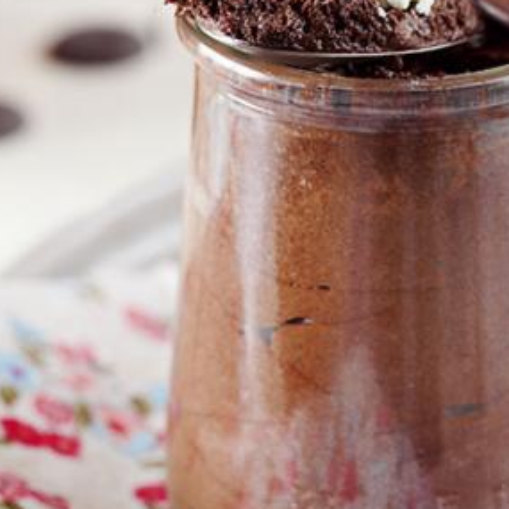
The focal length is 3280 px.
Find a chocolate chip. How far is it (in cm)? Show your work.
Pixel: (95, 47)
Edge pixels: (49, 52), (141, 43)
Size in pixels = sqrt((141 - 49)**2 + (52 - 43)**2) = 92 px
Real size ~ 1.9 cm
Distance = focal length * real size / size in pixels = 3280 * 1.9 / 92 = 67.7 cm
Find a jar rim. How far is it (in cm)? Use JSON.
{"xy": [463, 83], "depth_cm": 41.5}
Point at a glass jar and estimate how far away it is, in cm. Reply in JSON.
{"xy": [395, 325], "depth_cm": 42.5}
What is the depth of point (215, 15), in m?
0.421
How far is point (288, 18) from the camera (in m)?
0.417
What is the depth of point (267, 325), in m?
0.433
